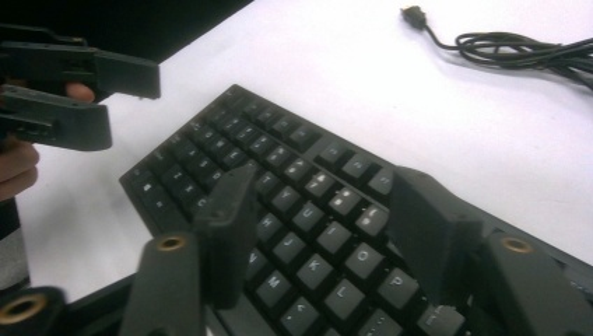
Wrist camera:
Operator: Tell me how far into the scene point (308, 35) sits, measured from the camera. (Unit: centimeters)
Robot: Looks like 33.1 centimeters.
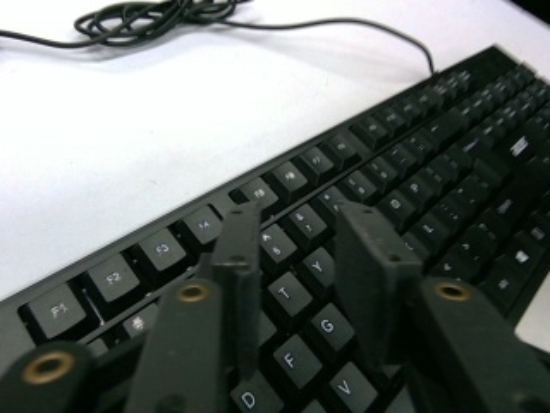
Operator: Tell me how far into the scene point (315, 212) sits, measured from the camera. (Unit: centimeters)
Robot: Looks like 16.3 centimeters.
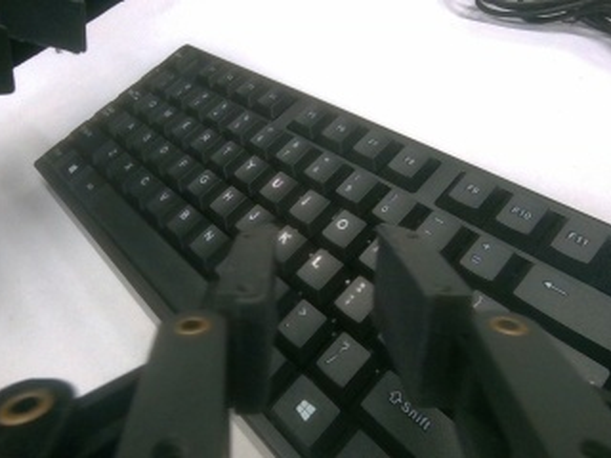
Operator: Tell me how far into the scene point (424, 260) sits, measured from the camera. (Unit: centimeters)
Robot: Looks like 8.3 centimeters.
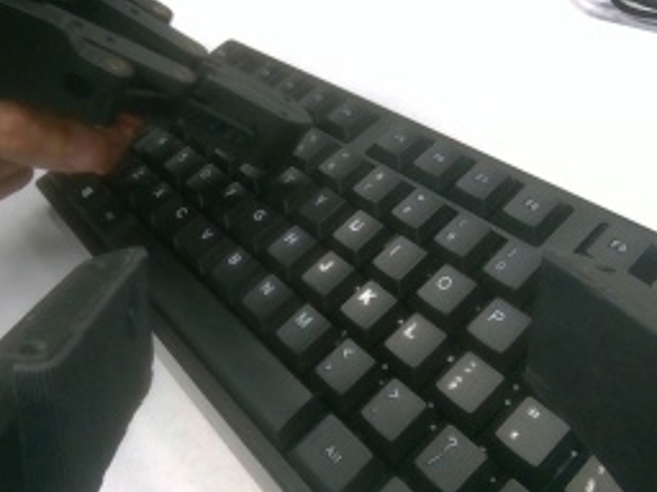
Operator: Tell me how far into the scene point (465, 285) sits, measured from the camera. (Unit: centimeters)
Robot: Looks like 16.9 centimeters.
